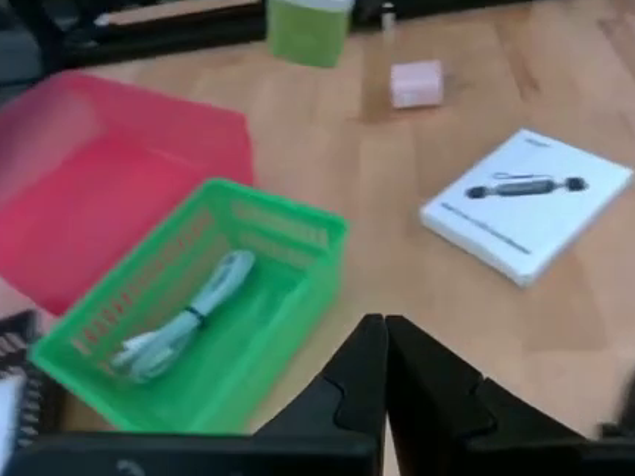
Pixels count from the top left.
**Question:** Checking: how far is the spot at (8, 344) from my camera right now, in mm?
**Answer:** 282 millimetres

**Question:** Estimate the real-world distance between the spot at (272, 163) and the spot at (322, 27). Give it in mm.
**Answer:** 225 millimetres

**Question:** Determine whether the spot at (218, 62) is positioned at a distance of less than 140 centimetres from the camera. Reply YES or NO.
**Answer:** YES

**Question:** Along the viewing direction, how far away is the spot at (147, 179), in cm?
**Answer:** 43.4 centimetres

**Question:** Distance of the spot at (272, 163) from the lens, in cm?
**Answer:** 41.7 centimetres

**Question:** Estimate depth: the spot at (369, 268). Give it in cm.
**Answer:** 31.8 centimetres

